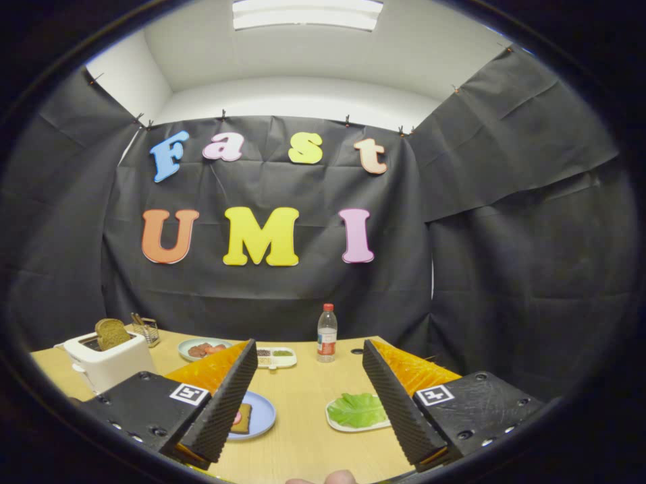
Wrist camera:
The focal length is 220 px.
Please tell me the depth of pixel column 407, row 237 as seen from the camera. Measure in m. About 1.097m.
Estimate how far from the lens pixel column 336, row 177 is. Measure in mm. About 1121mm.
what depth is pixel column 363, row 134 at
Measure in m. About 1.200m.
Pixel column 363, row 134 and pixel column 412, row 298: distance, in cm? About 115.7cm.
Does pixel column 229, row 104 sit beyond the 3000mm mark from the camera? No.
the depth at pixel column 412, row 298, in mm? About 1044mm.
